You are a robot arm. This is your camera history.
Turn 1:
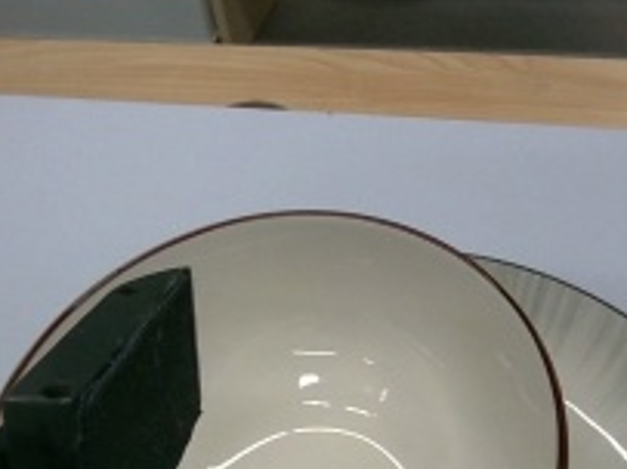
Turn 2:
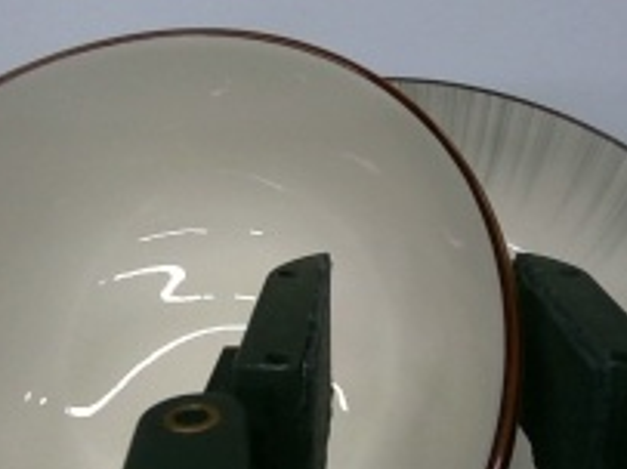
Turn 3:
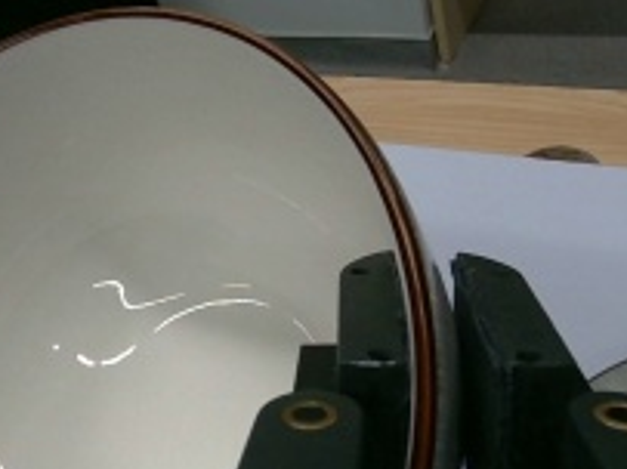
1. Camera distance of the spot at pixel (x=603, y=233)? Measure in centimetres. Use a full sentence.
Relative to the camera, the spot at pixel (x=603, y=233) sits at a depth of 30.8 centimetres.
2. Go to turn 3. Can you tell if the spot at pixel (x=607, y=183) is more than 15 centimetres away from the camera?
yes
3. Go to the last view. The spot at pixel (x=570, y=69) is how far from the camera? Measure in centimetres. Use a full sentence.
The z-distance from the camera to the spot at pixel (x=570, y=69) is 138.7 centimetres.
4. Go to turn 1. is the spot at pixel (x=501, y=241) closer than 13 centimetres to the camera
no
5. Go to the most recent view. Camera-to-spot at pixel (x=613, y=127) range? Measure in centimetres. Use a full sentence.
The spot at pixel (x=613, y=127) has a depth from the camera of 38.9 centimetres.
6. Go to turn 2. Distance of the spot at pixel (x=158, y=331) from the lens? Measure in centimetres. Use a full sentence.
The image puts the spot at pixel (x=158, y=331) at a depth of 14.6 centimetres.
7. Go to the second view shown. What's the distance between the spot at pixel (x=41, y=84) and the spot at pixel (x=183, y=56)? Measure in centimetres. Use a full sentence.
Measured point to point, the spot at pixel (x=41, y=84) and the spot at pixel (x=183, y=56) are 2.5 centimetres apart.
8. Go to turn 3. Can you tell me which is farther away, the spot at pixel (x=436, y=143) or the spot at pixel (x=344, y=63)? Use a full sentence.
When the spot at pixel (x=436, y=143) and the spot at pixel (x=344, y=63) are compared by camera distance, the farther is the spot at pixel (x=344, y=63).
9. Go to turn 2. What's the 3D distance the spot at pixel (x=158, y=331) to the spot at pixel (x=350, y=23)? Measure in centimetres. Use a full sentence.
The real-world distance between the spot at pixel (x=158, y=331) and the spot at pixel (x=350, y=23) is approximately 12.6 centimetres.
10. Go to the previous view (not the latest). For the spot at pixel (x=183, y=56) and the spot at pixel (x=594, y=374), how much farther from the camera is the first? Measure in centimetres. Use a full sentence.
The range offset of the spot at pixel (x=183, y=56) beyond the spot at pixel (x=594, y=374) is 5.1 centimetres.
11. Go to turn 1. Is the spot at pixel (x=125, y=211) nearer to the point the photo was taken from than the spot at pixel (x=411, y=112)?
yes
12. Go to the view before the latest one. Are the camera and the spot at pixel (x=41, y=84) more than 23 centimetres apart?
no
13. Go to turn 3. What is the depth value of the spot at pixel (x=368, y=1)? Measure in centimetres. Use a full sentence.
The image puts the spot at pixel (x=368, y=1) at a depth of 150.9 centimetres.
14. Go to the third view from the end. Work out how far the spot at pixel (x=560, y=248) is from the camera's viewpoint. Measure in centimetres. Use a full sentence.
By my estimate, the spot at pixel (x=560, y=248) is 24.5 centimetres from the camera.
